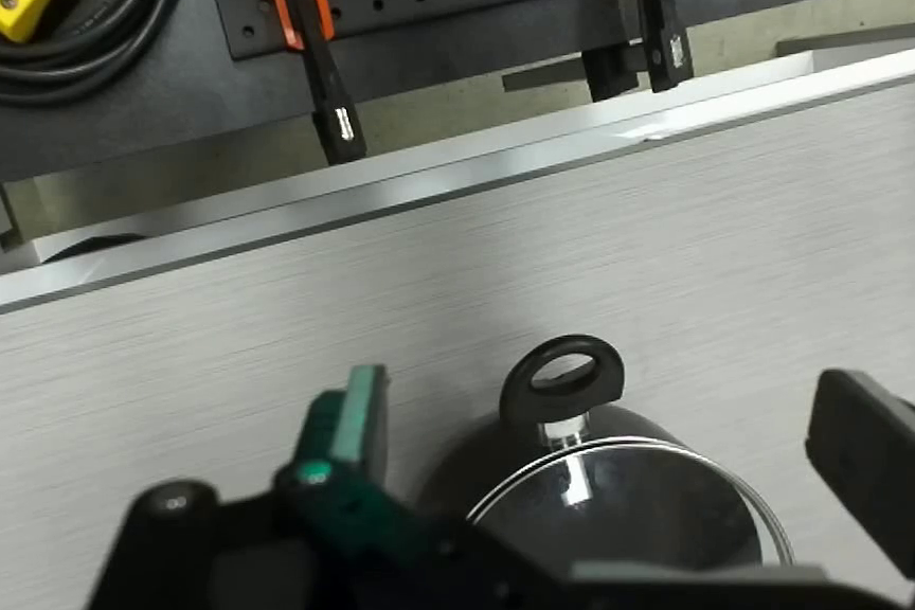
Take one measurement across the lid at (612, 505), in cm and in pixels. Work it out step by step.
Actual size ≈ 18.9 cm
Endpoints: (471, 511), (760, 499)
Size in the image = sqrt((760 - 471)^2 + (511 - 499)^2) = 289 px
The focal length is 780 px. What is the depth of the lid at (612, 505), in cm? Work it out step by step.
Distance from the camera = focal length * actual size / size in the image = 780 * 18.9 / 289 = 51.0 cm
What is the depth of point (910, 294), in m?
0.648
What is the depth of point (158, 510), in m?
0.103
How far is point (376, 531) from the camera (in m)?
0.100
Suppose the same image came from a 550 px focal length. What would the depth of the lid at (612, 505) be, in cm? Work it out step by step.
Distance from the camera = focal length * actual size / size in the image = 550 * 18.9 / 289 = 36.0 cm
